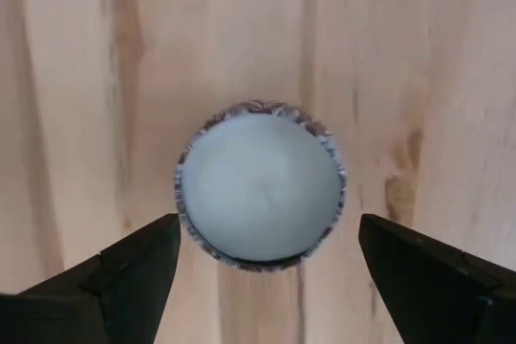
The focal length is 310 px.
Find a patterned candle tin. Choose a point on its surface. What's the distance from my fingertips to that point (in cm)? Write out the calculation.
Where the fingertips would meet: at (276, 225), depth ~ 10.9 cm
Patterned candle tin: at (260, 187), depth ~ 11.2 cm
Forward = object depth - fingertip depth = 11.2 - 10.9 = 0.3 cm
Right of the fingertips ~ -0.6 cm
Down from the fingertips ~ -1.3 cm
Straight-line distance = sqrt(forward**2 + right**2 + down**2) = sqrt(0.3**2 + (-0.6)**2 + (-1.3)**2) = 1.5 cm
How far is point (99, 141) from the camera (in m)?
0.15
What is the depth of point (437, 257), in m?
0.07
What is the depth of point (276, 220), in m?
0.12
